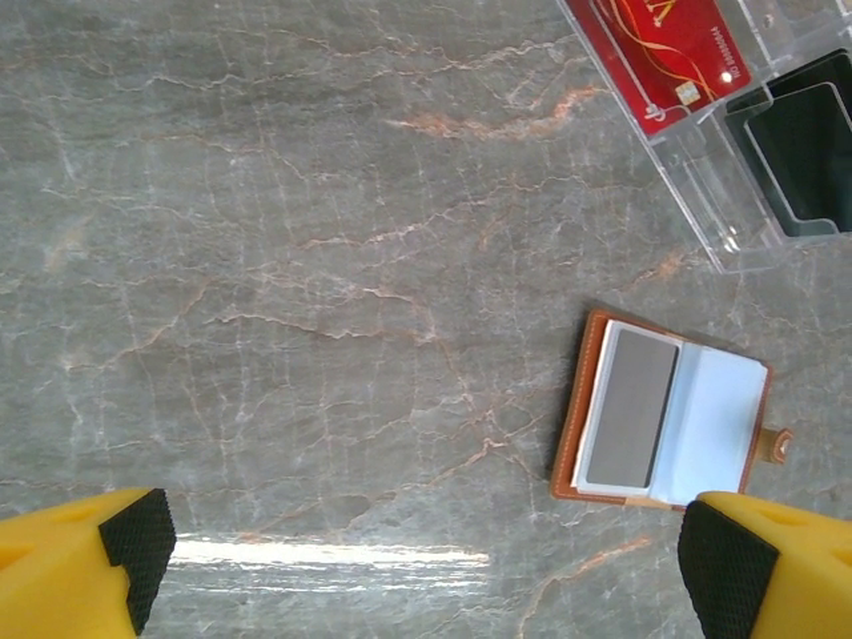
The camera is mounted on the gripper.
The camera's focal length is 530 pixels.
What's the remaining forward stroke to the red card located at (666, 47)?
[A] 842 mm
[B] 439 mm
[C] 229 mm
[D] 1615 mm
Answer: [C] 229 mm
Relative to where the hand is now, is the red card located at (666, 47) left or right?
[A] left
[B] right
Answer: [B] right
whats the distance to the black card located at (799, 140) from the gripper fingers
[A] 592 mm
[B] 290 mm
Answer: [B] 290 mm
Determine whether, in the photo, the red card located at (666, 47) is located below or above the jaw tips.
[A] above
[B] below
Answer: [A] above
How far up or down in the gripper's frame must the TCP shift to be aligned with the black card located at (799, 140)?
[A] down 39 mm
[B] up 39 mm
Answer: [B] up 39 mm
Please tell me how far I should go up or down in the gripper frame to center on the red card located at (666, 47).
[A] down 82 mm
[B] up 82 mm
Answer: [B] up 82 mm
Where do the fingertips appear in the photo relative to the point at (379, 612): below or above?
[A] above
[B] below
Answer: [A] above
